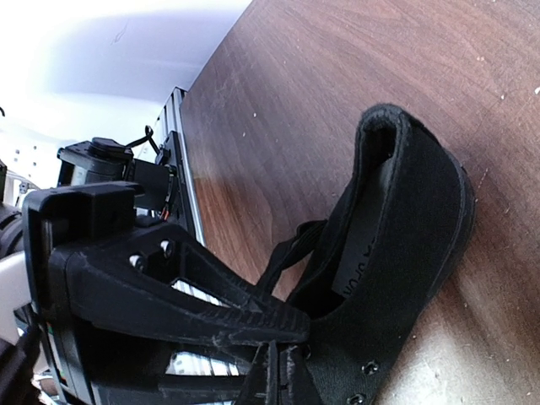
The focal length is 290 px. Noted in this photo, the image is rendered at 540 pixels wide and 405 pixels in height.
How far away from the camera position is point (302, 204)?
20.6cm

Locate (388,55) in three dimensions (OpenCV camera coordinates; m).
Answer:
(0.080, -0.101, 0.171)

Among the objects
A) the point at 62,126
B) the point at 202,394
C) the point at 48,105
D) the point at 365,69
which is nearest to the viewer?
the point at 202,394

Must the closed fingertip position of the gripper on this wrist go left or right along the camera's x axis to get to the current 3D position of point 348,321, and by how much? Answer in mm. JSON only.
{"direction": "right", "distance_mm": 26}

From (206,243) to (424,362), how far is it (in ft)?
0.770

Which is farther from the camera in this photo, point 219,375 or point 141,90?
point 141,90

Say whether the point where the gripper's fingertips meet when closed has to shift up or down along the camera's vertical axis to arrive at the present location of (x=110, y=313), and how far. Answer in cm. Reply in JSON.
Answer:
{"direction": "up", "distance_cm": 2.0}

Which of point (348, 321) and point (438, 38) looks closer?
point (348, 321)

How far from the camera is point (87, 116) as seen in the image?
470 millimetres

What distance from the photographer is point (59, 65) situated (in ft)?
1.183

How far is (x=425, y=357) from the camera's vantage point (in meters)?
0.120

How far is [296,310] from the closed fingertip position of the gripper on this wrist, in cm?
1.8

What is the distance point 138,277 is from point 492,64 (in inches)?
7.76

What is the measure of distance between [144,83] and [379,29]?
1.383ft

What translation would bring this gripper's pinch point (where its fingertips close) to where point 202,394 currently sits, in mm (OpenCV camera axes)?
(-27, 14, -9)

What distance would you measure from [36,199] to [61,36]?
0.453 metres

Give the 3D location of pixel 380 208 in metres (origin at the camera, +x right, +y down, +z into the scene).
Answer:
(0.040, 0.003, 0.104)

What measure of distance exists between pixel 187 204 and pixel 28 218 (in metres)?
0.266

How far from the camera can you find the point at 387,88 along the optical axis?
0.169m

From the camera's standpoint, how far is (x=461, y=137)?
12.9 centimetres

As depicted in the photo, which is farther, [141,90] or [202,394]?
[141,90]

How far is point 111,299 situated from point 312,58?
23.2 cm

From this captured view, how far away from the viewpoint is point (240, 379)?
0.092 meters

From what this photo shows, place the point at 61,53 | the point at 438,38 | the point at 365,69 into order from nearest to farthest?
the point at 438,38 → the point at 365,69 → the point at 61,53

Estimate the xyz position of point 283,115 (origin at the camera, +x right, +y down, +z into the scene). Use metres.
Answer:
(0.008, -0.074, 0.241)

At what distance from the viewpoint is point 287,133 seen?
23.3 cm

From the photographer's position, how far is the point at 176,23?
36.9cm
